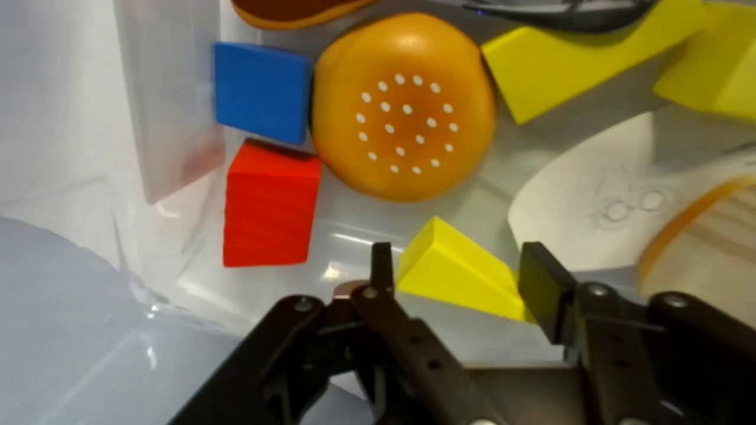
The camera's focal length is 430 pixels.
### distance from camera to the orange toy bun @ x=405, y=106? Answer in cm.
15.4cm

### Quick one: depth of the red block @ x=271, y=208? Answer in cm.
17.7cm

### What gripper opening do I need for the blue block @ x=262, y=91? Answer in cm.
3.8cm

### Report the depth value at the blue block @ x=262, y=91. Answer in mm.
162mm

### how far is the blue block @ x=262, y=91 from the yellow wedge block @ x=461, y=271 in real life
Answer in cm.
10.0cm

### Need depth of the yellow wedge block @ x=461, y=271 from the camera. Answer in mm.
160mm

